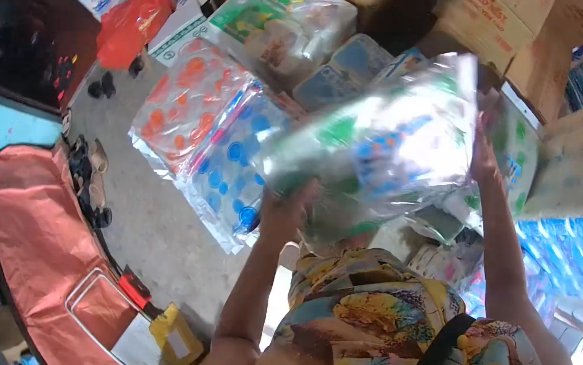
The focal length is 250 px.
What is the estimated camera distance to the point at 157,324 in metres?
1.224

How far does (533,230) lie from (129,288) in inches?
76.60

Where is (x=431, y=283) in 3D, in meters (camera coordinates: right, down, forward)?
(0.163, 0.125, 0.251)

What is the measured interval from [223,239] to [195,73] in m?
0.381

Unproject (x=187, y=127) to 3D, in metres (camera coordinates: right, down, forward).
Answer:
(-0.242, -0.121, 0.531)

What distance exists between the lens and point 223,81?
512 mm

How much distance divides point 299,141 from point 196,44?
0.464 meters

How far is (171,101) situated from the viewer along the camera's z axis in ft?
1.735

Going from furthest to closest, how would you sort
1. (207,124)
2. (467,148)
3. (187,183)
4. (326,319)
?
(187,183) → (207,124) → (467,148) → (326,319)

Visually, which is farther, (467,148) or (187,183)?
(187,183)

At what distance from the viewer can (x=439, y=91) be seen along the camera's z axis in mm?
256

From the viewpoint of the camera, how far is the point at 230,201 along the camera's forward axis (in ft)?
1.749

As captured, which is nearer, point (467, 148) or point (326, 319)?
point (326, 319)

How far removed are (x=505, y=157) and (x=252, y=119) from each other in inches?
23.54

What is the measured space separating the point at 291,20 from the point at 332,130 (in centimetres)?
74.0

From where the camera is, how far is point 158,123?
21.18 inches

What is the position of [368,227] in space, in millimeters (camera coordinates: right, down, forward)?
(114, 68, 359)

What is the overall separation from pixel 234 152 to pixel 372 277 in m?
0.393

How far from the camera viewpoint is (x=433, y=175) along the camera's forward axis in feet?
1.033

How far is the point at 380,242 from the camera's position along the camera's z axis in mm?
1210

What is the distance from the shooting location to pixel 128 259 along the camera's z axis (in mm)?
1393

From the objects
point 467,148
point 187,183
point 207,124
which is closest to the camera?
point 467,148
